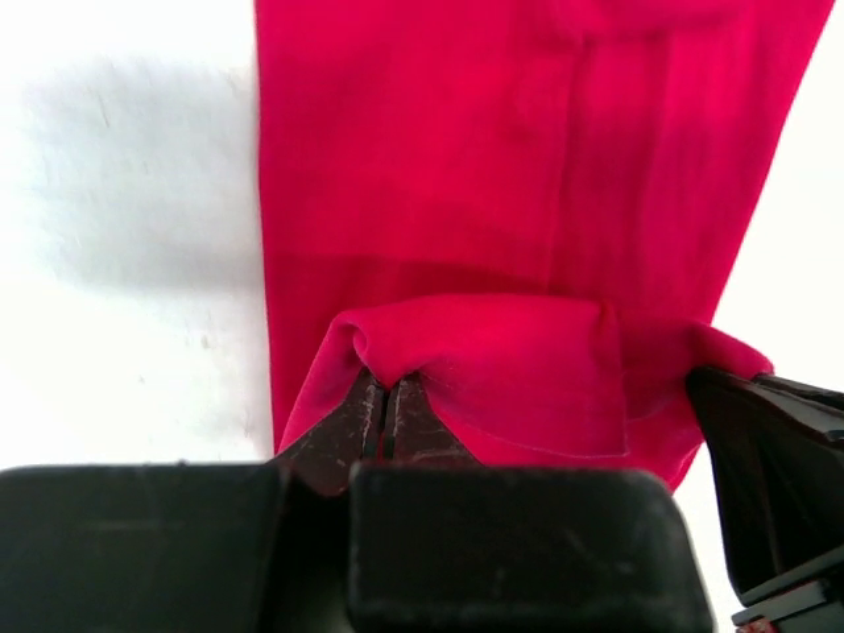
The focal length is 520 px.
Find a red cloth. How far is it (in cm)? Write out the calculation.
Pixel: (511, 187)
Opposite edges: (264, 243), (739, 243)
Span in the image = 739 - 264 = 475 px
True span: about 20.5 cm
Depth = focal length * true span / span in the image = 520 * 20.5 / 475 = 22.4 cm
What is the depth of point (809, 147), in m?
0.224
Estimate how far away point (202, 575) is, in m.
0.031
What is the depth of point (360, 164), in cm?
19.2
